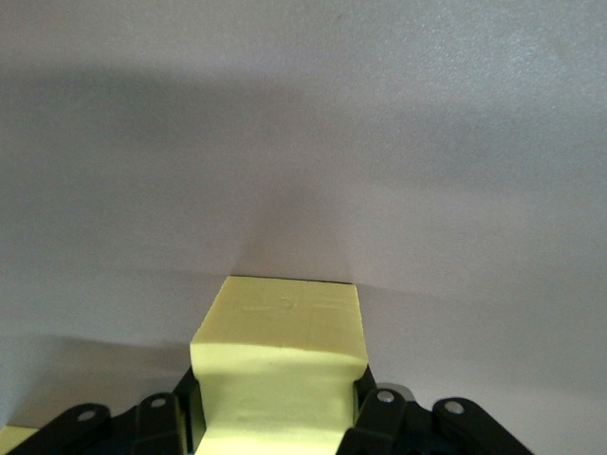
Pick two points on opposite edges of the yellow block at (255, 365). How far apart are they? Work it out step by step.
Physical size ≈ 6.1 cm
Endpoints: (193, 365), (365, 365)
Apparent size = 365 - 193 = 172 px
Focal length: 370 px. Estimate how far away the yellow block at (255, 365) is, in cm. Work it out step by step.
Depth = focal length * physical size / apparent size = 370 * 6.1 / 172 = 13.1 cm
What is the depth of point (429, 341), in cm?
18.9
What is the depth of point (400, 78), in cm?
14.2
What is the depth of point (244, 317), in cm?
14.0
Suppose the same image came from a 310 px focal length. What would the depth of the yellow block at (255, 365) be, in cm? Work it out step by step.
Depth = focal length * physical size / apparent size = 310 * 6.1 / 172 = 11.0 cm
